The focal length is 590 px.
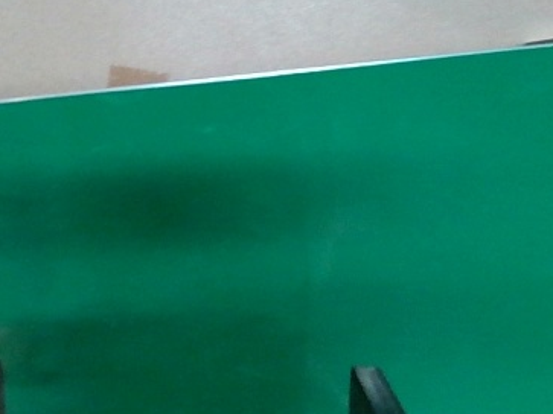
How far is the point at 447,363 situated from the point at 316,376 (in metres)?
0.05

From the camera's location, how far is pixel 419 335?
240 mm

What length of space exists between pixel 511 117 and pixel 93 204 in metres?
0.16

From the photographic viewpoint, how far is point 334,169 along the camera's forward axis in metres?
0.22

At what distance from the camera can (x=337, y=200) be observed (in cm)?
22.7

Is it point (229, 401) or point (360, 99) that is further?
point (229, 401)

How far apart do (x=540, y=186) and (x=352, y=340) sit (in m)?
0.09

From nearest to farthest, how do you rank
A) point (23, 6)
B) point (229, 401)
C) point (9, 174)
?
point (9, 174), point (229, 401), point (23, 6)

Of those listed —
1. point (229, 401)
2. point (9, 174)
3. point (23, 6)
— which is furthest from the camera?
point (23, 6)

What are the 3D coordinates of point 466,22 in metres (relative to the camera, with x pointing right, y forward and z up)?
(0.090, 0.285, 0.089)

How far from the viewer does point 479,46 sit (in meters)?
0.29

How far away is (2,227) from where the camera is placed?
0.22 meters

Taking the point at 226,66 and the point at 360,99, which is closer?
the point at 360,99

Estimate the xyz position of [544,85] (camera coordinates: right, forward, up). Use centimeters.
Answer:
(9.8, 22.3, 4.5)

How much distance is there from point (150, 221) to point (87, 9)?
119 millimetres

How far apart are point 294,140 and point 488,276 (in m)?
0.09

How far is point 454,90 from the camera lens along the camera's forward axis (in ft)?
0.73

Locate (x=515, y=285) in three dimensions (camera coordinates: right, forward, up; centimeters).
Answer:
(9.2, 23.9, -3.0)

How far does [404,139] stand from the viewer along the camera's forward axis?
22.4 centimetres

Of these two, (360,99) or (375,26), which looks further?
(375,26)

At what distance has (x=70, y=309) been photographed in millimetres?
229

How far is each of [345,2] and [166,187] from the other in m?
0.13

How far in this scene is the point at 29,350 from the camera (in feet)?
0.76
